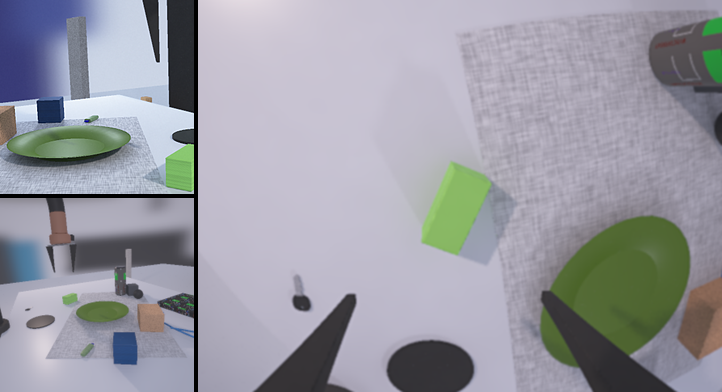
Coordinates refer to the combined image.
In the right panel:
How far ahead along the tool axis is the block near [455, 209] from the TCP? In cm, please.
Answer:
10.1cm
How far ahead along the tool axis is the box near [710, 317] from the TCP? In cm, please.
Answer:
9.7cm
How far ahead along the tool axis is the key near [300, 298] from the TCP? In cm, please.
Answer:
13.8cm
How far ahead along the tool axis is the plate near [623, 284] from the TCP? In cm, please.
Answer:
13.6cm
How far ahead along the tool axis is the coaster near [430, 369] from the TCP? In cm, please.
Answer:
14.2cm
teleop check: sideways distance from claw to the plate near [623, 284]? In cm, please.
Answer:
19.0cm to the right
